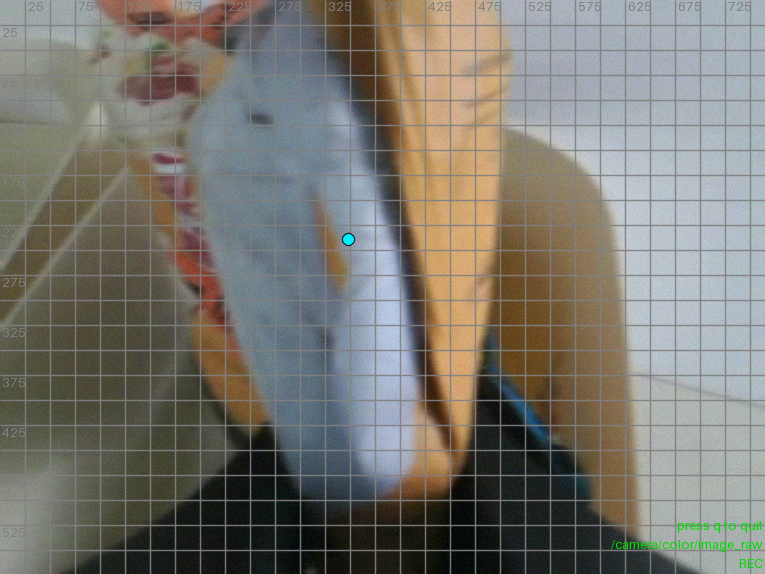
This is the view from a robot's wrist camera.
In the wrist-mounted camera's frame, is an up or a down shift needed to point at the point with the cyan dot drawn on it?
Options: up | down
up
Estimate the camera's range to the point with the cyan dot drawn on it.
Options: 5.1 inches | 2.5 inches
2.5 inches
